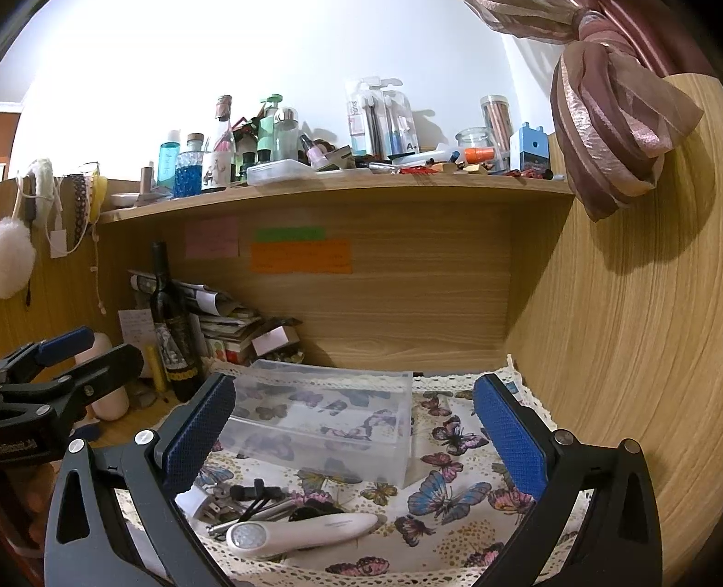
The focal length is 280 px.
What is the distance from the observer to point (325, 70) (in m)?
0.461

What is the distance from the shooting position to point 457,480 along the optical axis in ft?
0.893

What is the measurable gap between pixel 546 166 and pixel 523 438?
1.311ft

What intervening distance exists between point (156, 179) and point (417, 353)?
63.1 centimetres

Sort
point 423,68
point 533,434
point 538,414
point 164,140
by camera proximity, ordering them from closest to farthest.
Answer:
point 533,434 → point 538,414 → point 164,140 → point 423,68

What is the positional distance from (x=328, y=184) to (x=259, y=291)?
0.337 m

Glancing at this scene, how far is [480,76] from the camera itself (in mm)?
433

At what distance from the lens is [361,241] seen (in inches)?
20.59

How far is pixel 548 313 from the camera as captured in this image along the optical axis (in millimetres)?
356

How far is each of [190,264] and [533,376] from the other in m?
0.720

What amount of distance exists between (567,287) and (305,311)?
467 millimetres

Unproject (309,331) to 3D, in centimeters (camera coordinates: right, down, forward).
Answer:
(-10.5, 7.8, 57.3)

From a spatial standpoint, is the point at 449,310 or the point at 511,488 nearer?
the point at 511,488

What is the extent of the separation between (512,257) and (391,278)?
0.797 feet

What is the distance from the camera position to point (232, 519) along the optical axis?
20.8 centimetres

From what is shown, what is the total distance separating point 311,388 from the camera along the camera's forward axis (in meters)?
0.490

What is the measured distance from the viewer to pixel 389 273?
0.532 metres

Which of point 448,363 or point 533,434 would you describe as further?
point 448,363

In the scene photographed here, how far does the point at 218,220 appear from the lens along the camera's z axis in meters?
0.535

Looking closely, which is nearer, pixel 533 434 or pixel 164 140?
pixel 533 434

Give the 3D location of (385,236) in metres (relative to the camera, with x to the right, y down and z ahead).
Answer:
(0.045, -0.105, 0.516)

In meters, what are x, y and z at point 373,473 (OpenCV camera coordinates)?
(0.015, 0.218, 0.295)

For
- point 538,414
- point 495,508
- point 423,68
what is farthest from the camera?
point 423,68
